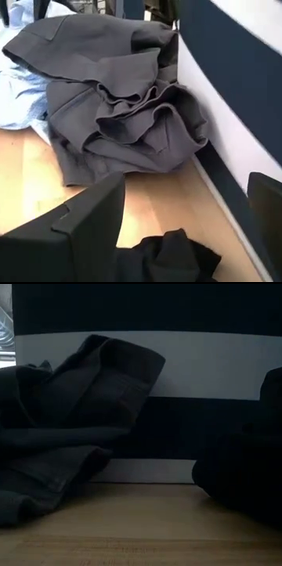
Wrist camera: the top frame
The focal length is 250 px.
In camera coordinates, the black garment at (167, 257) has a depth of 0.228 m.
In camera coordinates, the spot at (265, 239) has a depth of 0.088 m.
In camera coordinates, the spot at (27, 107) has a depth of 0.385 m.
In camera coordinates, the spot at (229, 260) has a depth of 0.257 m.
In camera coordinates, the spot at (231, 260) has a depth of 0.257 m.
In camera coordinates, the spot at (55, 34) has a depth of 0.340 m.
